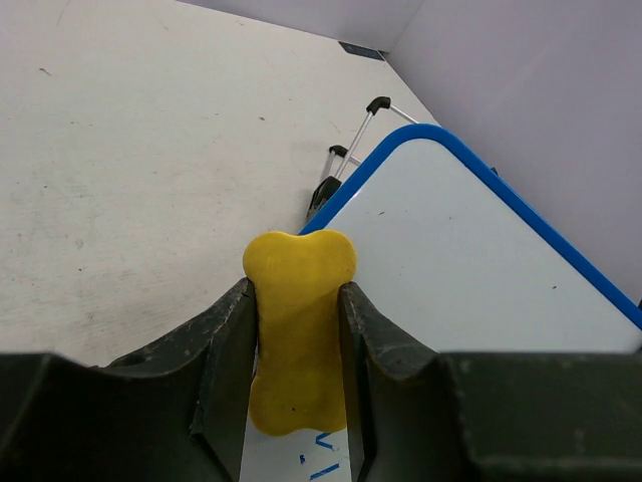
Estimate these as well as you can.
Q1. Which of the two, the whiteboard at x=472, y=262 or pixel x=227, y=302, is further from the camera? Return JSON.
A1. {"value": "whiteboard at x=472, y=262"}

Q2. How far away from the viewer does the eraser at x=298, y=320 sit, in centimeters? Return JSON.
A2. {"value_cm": 13.7}

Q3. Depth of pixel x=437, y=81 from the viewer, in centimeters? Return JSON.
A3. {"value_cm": 74.5}

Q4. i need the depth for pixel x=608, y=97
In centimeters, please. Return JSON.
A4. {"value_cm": 56.4}

